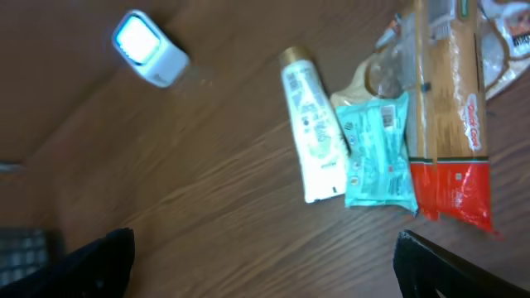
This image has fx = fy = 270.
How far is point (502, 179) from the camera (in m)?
0.278
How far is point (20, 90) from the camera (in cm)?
64.9
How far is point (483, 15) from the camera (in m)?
0.295
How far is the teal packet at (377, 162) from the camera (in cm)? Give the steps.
True size ≈ 12.1 cm
Edge pixels: (372, 100), (381, 204)
Apparent size = √((381 − 372)² + (204 − 100)²) = 104 px
Distance from the camera = focal length × true size ÷ apparent size = 270 × 12.1 ÷ 104 = 31.4 cm
